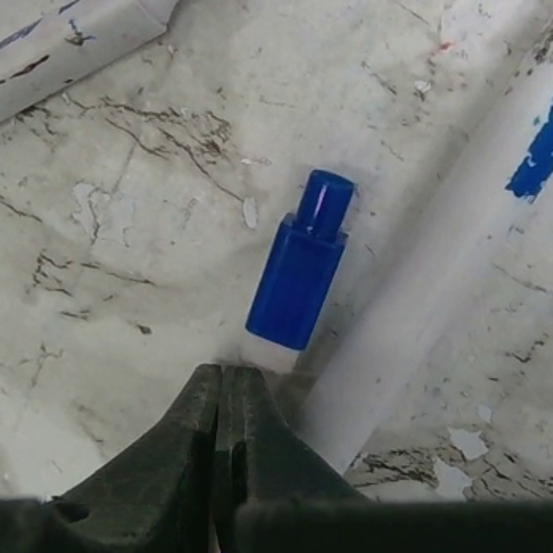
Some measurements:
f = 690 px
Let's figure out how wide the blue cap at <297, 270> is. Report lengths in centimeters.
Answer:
1.3 cm.
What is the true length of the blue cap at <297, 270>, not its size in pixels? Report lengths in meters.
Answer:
0.035 m.
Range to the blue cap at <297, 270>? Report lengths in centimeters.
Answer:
13.3 cm.
